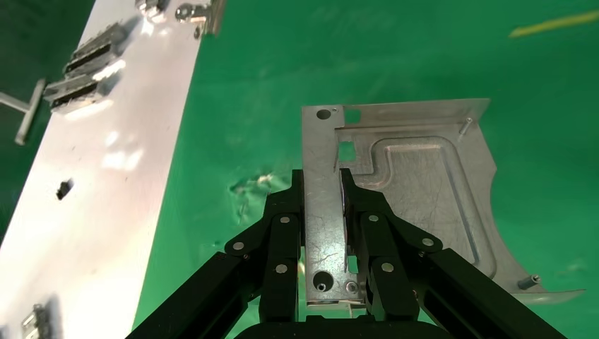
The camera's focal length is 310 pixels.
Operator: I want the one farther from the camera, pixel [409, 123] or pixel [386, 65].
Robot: pixel [386, 65]
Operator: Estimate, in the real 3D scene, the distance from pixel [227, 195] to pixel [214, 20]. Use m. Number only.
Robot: 0.223
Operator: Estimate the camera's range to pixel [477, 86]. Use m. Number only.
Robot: 0.232
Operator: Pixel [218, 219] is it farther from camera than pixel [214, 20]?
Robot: No
